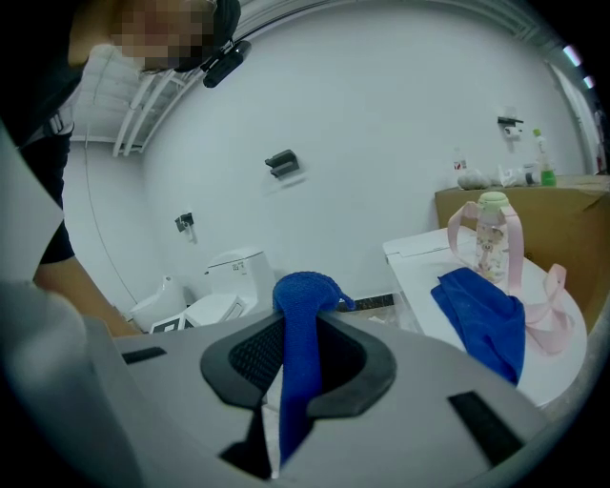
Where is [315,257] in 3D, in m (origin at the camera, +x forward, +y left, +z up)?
(0.935, -0.086, -0.118)

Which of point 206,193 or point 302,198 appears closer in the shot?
point 302,198

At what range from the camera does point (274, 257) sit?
1.02 meters

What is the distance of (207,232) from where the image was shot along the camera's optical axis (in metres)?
1.18

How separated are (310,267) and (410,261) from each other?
645 millimetres

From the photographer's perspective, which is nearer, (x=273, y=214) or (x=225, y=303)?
(x=225, y=303)

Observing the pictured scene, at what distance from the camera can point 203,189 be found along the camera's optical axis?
1.09 m

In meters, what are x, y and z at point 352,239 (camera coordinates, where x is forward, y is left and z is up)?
(0.845, -0.299, 0.001)

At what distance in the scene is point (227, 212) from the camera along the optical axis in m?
1.06

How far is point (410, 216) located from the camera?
0.71m

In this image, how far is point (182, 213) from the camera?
4.105 ft

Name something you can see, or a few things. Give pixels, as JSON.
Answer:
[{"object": "blue cloth", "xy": [297, 314]}]

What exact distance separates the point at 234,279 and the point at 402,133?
128.9 centimetres

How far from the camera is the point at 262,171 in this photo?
0.91 meters

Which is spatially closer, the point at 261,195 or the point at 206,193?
the point at 261,195

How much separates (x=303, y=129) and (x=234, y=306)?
1065 millimetres

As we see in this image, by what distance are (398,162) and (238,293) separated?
46.47 inches

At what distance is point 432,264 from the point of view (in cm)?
33.7
